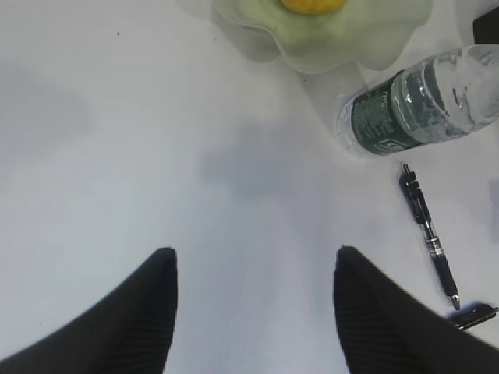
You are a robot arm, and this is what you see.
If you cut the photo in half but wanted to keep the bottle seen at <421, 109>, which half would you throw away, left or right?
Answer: left
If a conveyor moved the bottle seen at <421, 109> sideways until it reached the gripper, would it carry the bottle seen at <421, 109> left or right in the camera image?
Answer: left
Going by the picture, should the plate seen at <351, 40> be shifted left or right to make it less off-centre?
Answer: left
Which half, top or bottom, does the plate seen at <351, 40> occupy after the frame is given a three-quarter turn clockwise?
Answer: top
